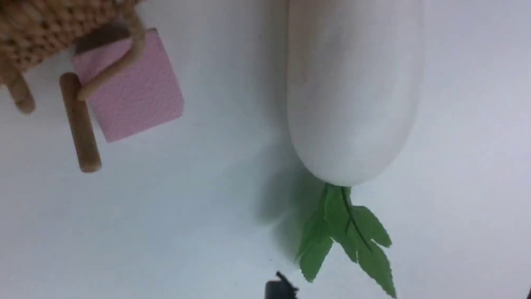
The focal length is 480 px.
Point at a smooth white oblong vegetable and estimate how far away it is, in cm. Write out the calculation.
Location: (356, 37)
Opposite edges: (287, 92), (418, 92)
Apparent size = 418 - 287 = 131 px
Physical size: about 5.2 cm
Depth = focal length * physical size / apparent size = 480 * 5.2 / 131 = 19.1 cm
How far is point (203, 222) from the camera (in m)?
0.243
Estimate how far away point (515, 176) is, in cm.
28.7
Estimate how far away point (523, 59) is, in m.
0.272
